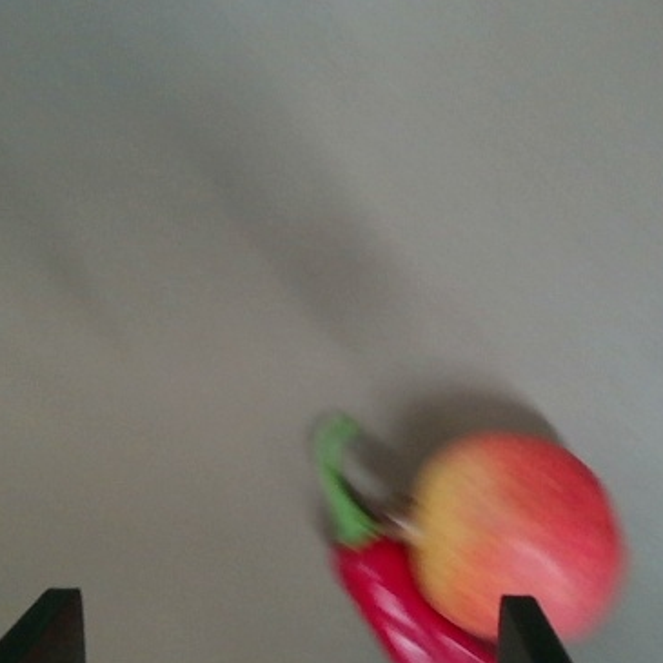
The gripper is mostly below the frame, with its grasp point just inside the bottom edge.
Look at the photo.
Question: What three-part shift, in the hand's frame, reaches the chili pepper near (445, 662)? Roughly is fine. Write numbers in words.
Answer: right by two inches / down by three inches / forward by four inches

